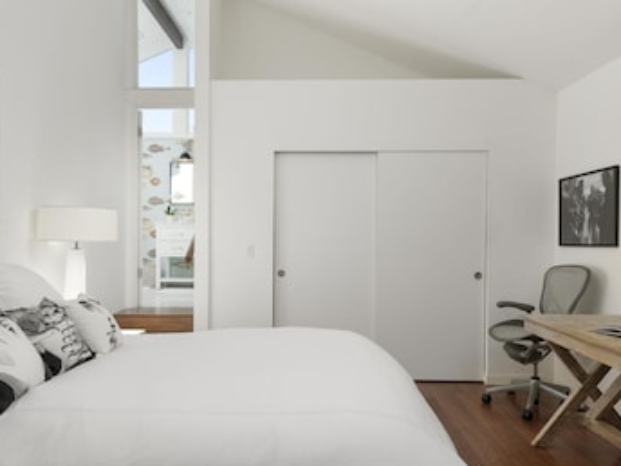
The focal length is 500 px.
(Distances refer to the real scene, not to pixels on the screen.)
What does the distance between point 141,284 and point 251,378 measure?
3291 mm

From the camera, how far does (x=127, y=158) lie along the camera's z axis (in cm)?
448

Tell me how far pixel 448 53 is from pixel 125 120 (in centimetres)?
282

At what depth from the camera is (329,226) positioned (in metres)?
4.03

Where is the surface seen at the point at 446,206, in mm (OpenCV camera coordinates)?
(1058, -202, 3972)

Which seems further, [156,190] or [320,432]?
[156,190]

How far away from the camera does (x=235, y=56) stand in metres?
4.71

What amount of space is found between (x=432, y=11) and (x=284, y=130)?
1.34 m

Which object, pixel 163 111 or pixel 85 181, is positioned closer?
pixel 85 181

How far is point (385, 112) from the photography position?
3949 millimetres

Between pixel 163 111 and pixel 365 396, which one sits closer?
pixel 365 396

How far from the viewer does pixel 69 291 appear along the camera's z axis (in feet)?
10.5

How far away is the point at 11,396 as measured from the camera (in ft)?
4.33

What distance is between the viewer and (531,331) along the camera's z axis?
297cm

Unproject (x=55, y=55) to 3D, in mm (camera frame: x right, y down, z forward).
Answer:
(-1695, -1174, 3284)

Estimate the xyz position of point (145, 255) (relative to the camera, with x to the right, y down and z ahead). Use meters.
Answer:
(-1.56, 0.21, 4.65)

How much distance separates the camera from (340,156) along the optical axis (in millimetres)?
4009

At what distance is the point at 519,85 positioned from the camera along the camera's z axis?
3926 millimetres

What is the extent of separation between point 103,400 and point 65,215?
1937mm

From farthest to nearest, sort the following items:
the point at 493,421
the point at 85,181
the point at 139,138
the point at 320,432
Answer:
the point at 139,138 → the point at 85,181 → the point at 493,421 → the point at 320,432

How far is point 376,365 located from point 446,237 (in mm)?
2332

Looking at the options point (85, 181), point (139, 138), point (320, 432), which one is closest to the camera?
point (320, 432)

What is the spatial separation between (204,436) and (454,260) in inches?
121
